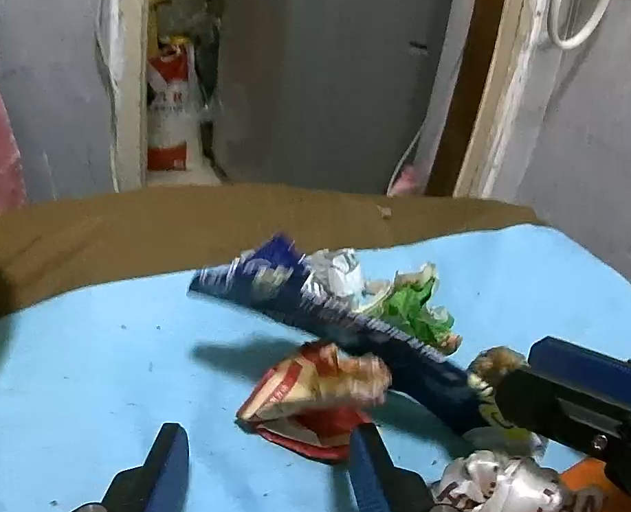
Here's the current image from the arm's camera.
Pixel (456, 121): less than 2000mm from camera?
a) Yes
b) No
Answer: a
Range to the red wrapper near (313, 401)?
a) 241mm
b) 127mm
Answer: b
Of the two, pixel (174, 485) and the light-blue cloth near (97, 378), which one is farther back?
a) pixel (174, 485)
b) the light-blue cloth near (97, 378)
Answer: b
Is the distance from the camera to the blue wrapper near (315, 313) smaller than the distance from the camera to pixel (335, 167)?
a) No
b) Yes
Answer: b
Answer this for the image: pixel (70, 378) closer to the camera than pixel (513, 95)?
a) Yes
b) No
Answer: a
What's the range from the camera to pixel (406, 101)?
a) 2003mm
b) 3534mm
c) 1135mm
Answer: c
